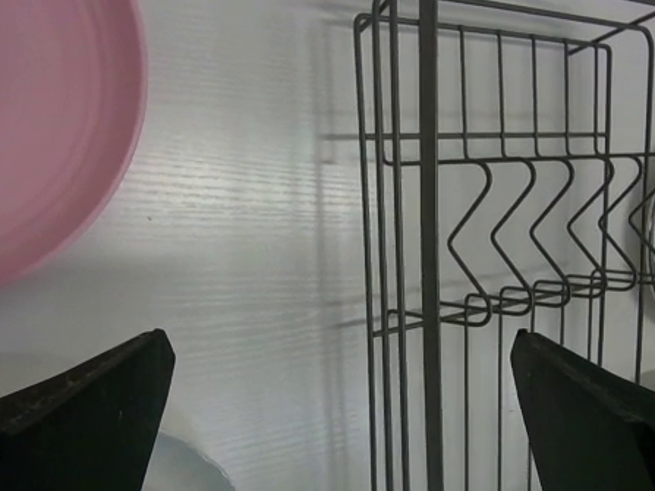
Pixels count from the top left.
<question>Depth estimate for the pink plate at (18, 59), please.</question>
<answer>~23.7 centimetres</answer>
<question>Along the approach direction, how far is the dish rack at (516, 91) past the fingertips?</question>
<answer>~25.5 centimetres</answer>
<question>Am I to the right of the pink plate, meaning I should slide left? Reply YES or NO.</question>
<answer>YES</answer>
